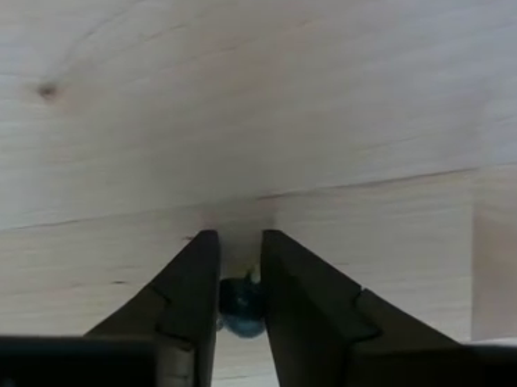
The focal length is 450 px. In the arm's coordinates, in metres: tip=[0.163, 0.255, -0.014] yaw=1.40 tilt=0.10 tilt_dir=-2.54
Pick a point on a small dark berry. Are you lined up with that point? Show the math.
Small dark berry: pixel (239, 305)
Going straight down, the gripper lands at: (239, 253)
Gap right in the image ≈ -0.001 m
Gap up in the image ≈ -0.007 m
Image right, in the arm's axes = (cos(yaw), sin(yaw)) = (cos(1.40), sin(1.40)) = (0.170, 0.985)
Image up, in the arm's axes = (-sin(yaw), cos(yaw)) = (-0.985, 0.170)
Move = gap right × image right + gap up × image up = -0.001 × (0.170, 0.985) + (-0.007) × (-0.985, 0.170) = (0.007, -0.002) m
Goal = tip + move = (0.163, 0.255) + (0.007, -0.002) = (0.170, 0.253) m
Length of the move = √(0.007² + (-0.002)²) = 0.007 m
Lined up (within 0.02 m)? 0.007 < 0.02, so yes
